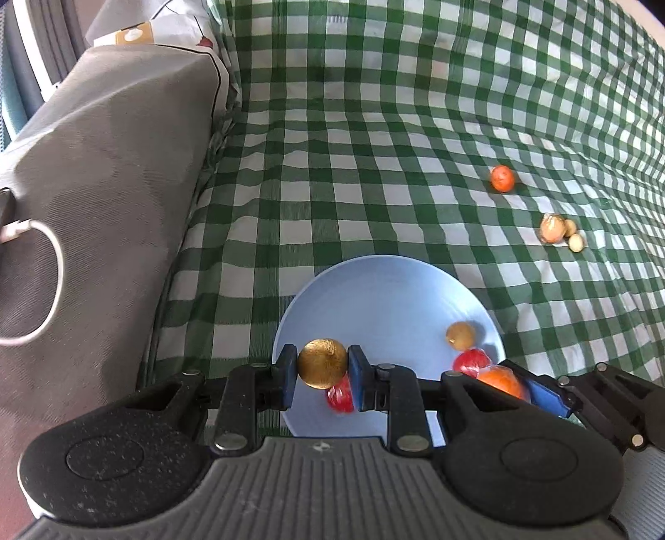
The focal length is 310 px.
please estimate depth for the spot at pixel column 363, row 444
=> The spot at pixel column 363, row 444 sits about 6.1 centimetres away.
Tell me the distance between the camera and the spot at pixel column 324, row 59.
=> It's 39.4 centimetres away.
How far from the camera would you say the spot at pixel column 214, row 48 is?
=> It's about 30.5 centimetres away.
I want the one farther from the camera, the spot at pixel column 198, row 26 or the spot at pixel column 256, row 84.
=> The spot at pixel column 256, row 84 lies farther out.
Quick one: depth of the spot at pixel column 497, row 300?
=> I'd estimate 28.5 centimetres.
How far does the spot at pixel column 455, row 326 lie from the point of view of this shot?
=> About 24.4 centimetres.
